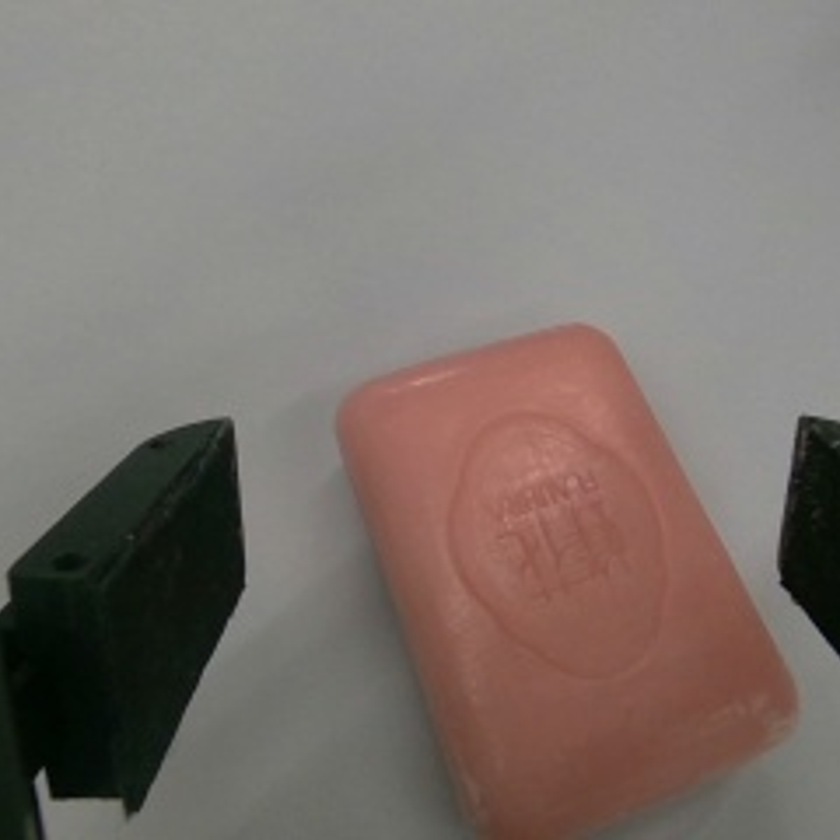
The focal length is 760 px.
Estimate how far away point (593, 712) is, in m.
0.107
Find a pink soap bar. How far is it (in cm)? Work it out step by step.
Pixel: (607, 677)
Opposite edges: (407, 631), (708, 527)
Size in pixels = √((708 − 407)² + (631 − 527)²) = 318 px
Real size ≈ 5.0 cm
Depth = focal length × real size / size in pixels = 760 × 5.0 / 318 = 11.9 cm
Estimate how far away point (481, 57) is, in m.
0.203
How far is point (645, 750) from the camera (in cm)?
10.6
